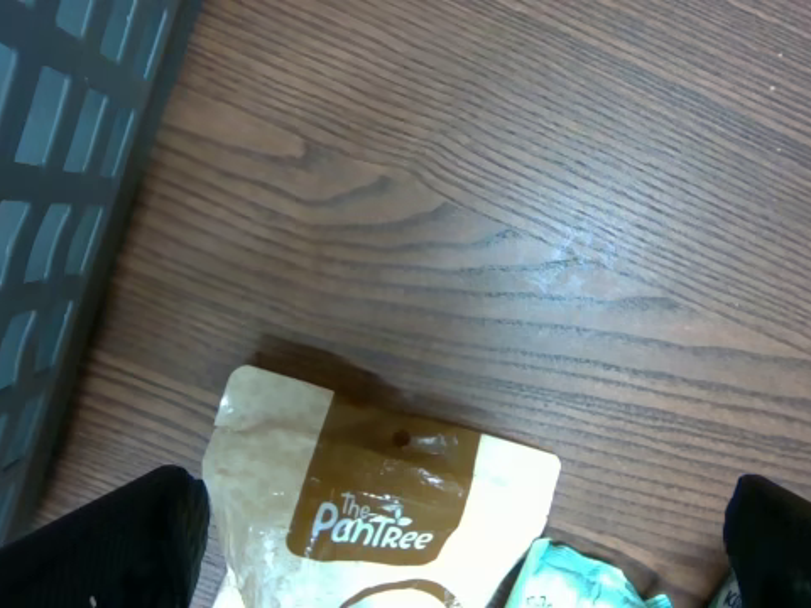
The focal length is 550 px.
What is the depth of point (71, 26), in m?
0.145
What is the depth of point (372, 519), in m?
0.226
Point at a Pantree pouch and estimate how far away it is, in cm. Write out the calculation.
Pixel: (381, 505)
Edges: (203, 474), (515, 561)
Size in pixels = √((515 − 203)² + (561 − 474)²) = 324 px
True size ≈ 14.3 cm
Distance from the camera = focal length × true size / size in pixels = 550 × 14.3 / 324 = 24.3 cm
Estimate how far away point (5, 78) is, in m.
0.129
